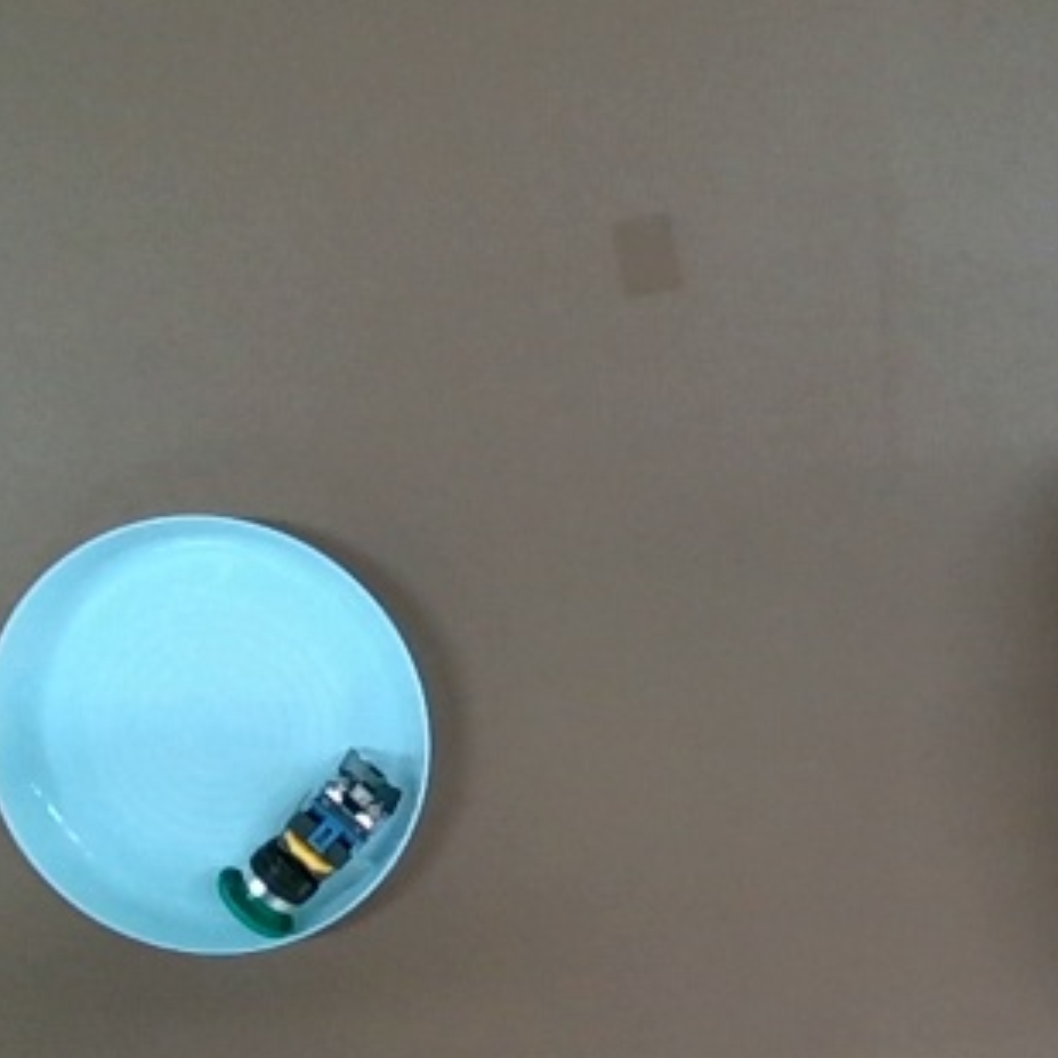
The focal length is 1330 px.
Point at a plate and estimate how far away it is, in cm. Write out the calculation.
Pixel: (186, 676)
Edges: (207, 518), (207, 953)
Size in the image = 953 - 518 = 435 px
Physical size ~ 18.3 cm
Depth = focal length * physical size / size in the image = 1330 * 18.3 / 435 = 56.0 cm
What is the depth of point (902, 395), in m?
0.541
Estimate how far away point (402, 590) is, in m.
0.555
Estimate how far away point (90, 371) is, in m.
0.540
